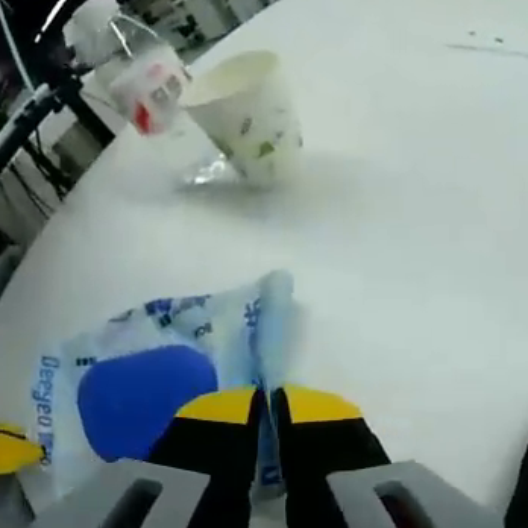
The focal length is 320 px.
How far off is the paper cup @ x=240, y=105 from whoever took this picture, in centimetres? 17.0 centimetres
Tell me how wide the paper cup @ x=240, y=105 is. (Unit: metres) 0.055 metres
